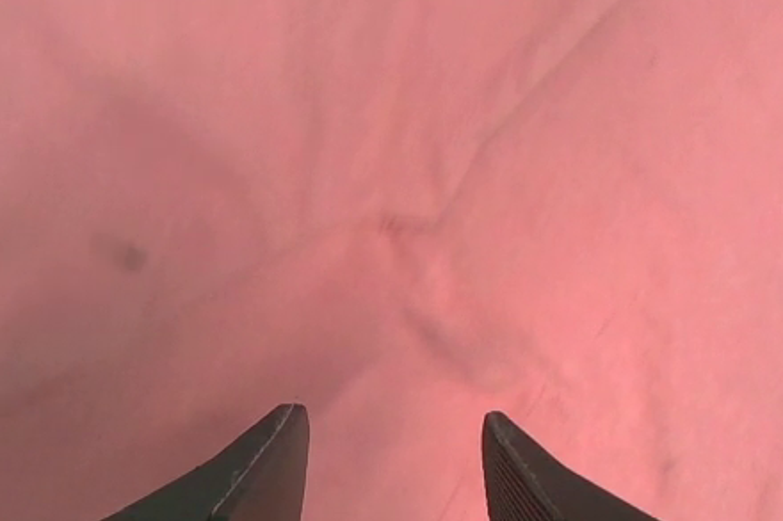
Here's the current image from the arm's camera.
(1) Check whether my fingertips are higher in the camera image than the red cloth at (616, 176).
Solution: no
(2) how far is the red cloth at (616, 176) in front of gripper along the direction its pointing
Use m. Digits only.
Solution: 0.090
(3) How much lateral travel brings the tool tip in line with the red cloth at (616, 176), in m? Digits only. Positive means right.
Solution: +0.067
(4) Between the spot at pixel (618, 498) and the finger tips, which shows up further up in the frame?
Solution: the finger tips
